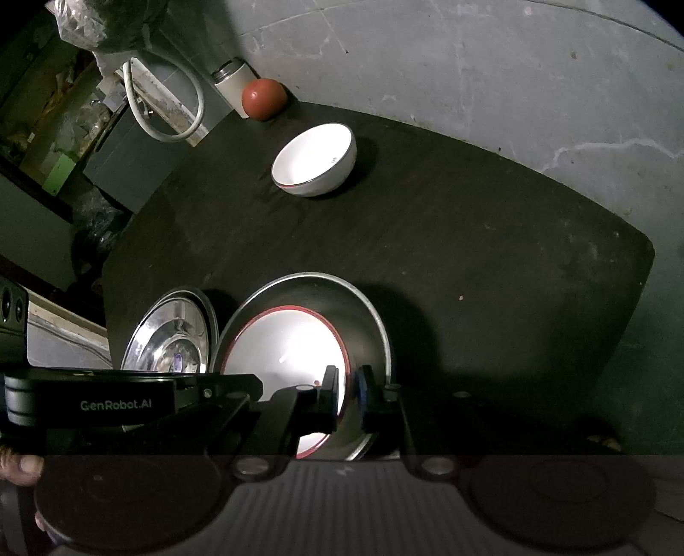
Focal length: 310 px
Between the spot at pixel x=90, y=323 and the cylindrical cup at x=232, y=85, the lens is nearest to the cylindrical cup at x=232, y=85.
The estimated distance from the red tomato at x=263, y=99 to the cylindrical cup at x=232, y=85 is 91mm.
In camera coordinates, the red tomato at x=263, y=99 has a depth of 402mm.
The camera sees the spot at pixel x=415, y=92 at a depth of 249mm.
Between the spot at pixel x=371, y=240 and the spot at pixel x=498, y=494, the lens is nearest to the spot at pixel x=498, y=494.
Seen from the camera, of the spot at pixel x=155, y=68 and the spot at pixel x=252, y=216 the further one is the spot at pixel x=155, y=68.
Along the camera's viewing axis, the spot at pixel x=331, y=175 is 260mm out.
